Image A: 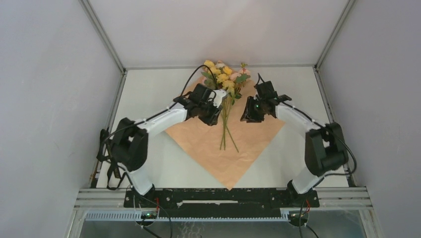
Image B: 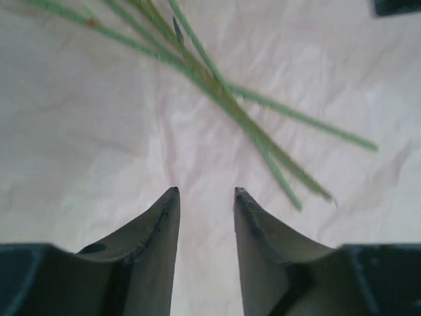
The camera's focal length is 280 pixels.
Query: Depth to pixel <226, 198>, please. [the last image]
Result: 24.4cm.
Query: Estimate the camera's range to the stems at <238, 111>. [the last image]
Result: 22.9cm.
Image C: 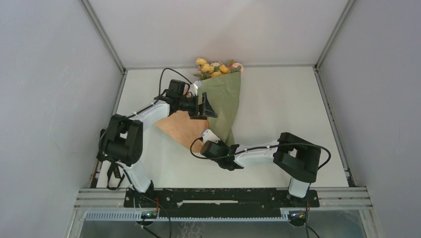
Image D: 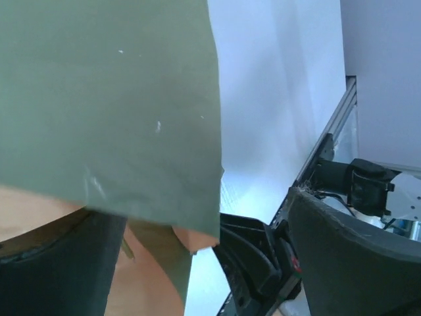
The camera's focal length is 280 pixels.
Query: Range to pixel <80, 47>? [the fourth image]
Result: 19.7cm.
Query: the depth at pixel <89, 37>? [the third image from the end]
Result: 20.4cm.
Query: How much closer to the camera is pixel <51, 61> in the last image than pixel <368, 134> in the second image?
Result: 6.4cm.
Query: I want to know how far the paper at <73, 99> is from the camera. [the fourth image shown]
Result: 19.7cm.
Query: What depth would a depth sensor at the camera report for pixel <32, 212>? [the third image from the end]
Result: 22.5cm.
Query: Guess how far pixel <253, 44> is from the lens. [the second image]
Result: 21.9cm.
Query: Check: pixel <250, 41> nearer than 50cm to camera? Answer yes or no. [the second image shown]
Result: Yes.
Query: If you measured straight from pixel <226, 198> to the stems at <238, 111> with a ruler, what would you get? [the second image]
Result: 7.4cm.
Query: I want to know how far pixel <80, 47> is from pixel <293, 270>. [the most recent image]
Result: 23.1cm.
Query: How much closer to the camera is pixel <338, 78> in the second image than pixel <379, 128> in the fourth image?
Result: 55.4cm.
